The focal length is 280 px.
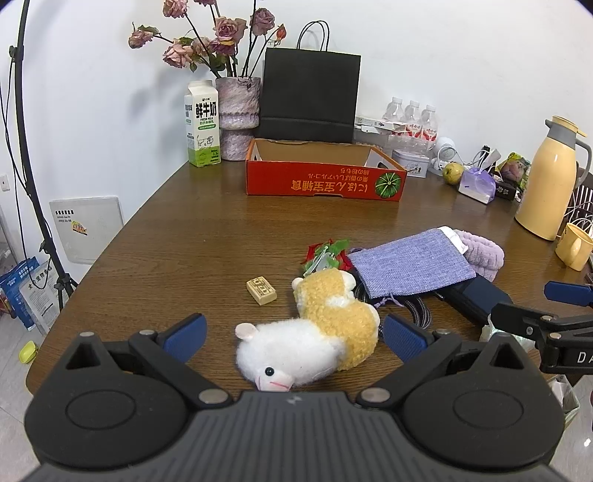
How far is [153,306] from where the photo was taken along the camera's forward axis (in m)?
0.272

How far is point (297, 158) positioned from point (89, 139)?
2.576 feet

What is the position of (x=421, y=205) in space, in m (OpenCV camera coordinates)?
(0.281, -0.092, 0.563)

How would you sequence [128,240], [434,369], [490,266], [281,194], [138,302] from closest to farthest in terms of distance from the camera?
[434,369]
[138,302]
[490,266]
[128,240]
[281,194]

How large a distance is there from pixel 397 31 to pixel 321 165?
1.945 feet

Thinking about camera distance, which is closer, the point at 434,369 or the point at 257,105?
the point at 434,369

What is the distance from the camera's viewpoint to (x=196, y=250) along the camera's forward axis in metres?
0.369

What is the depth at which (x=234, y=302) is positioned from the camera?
29.1 centimetres

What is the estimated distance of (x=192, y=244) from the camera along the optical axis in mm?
380

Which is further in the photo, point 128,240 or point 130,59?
point 130,59

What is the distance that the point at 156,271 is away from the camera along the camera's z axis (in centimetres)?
32.3

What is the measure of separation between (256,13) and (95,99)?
0.652 m

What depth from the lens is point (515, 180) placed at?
0.792 metres

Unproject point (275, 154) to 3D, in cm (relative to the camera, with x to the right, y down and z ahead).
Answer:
(-5.3, -24.9, 70.8)

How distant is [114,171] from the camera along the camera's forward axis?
0.838m

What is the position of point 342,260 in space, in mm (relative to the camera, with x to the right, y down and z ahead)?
(53, 14, 307)

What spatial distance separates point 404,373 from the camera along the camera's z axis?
69mm

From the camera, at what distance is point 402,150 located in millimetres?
785

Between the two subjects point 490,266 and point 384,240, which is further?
point 384,240

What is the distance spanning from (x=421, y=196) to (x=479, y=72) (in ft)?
1.992

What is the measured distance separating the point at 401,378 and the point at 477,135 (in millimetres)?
1077

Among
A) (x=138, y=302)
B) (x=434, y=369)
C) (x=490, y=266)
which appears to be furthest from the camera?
(x=490, y=266)

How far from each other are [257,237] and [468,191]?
0.618 meters
